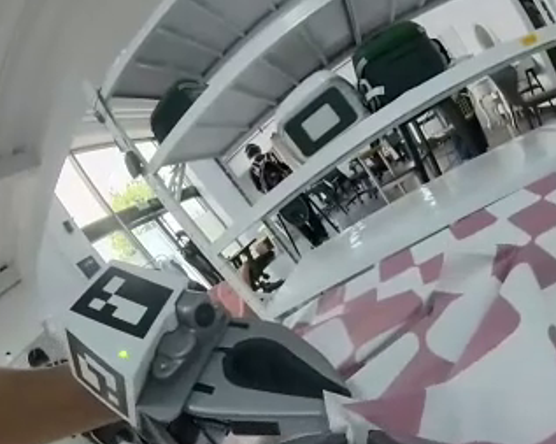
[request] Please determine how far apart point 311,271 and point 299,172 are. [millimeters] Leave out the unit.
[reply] 539
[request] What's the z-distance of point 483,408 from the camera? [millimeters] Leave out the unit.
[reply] 107
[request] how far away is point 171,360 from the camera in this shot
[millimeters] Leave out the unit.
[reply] 159
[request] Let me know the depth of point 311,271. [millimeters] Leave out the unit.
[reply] 1294
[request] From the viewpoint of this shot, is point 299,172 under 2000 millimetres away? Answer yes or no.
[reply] Yes
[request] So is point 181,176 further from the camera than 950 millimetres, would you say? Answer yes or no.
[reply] Yes
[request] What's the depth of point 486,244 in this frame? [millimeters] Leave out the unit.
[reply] 268
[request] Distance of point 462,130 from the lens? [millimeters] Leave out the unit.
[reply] 1520
